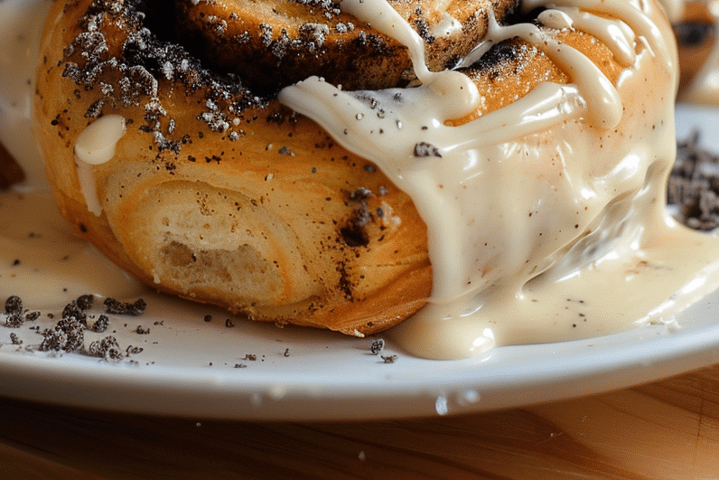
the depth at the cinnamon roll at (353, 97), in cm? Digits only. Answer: 25.6
